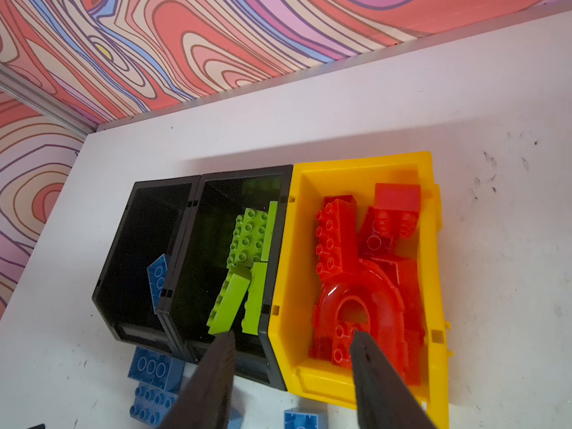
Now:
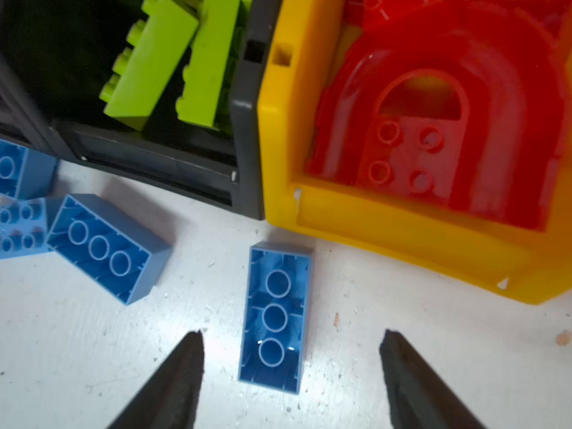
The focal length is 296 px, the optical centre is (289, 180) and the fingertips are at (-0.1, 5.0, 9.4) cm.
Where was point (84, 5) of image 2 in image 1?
[201, 278]
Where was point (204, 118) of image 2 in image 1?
[253, 331]
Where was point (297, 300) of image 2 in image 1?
out of view
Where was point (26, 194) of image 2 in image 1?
[169, 387]
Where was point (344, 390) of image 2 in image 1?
out of view
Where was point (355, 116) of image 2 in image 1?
[327, 322]
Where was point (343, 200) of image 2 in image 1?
[320, 375]
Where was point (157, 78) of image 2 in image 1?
[232, 310]
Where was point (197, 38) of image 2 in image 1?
[250, 287]
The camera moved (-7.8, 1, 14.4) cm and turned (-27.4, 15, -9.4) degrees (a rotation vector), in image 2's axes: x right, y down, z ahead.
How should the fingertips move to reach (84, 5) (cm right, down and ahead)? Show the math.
Same point in image 1: (201, 278)
Lens distortion: small, but non-square pixels can throw off triangulation
Depth by eye ≈ 14.8 cm
Right of the camera ≈ -10.2 cm
Down from the camera ≈ -8.2 cm
Offset = (right, down, depth) - fingertips = (-10.2, -8.2, 14.8) - (-0.1, 5.0, 9.4) = (-10.1, -13.2, 5.4) cm
Is that point where the fingertips would close? no
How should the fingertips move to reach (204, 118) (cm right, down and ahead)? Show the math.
Same point in image 1: (253, 331)
Lens distortion: small, but non-square pixels can throw off triangulation
Depth by eye ≈ 14.7 cm
Right of the camera ≈ -4.2 cm
Down from the camera ≈ -2.8 cm
Offset = (right, down, depth) - fingertips = (-4.2, -2.8, 14.7) - (-0.1, 5.0, 9.4) = (-4.1, -7.8, 5.3) cm
Is that point where the fingertips would close? no
